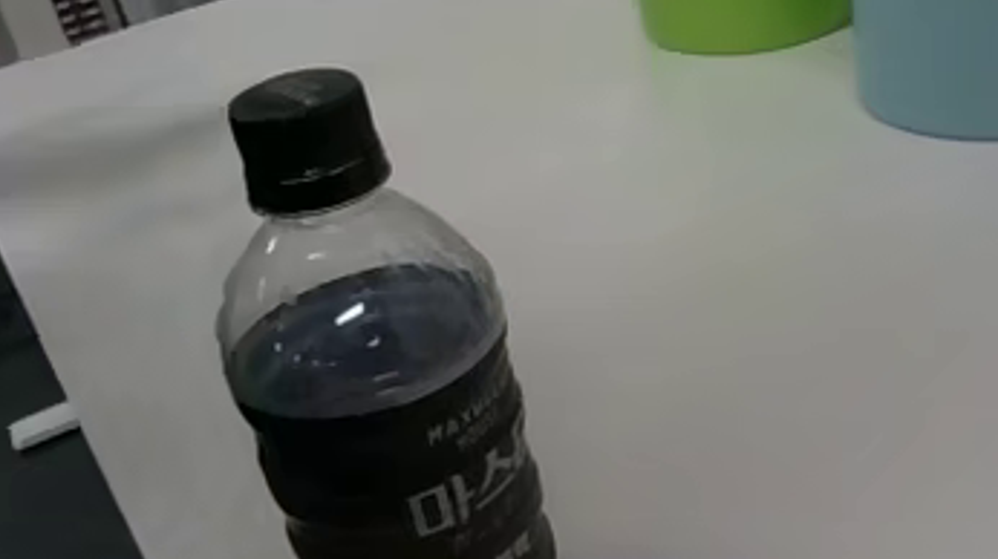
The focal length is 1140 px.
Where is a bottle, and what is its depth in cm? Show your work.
Location: (373, 373)
Endpoints: (256, 434), (516, 378)
Apparent span = √((516 - 256)² + (434 - 378)²) = 266 px
Physical span ≈ 6.3 cm
Distance from the camera = focal length × physical span / apparent span = 1140 × 6.3 / 266 = 27.0 cm
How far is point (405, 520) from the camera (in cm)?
26.7
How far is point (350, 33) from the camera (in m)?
0.921
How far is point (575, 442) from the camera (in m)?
0.425
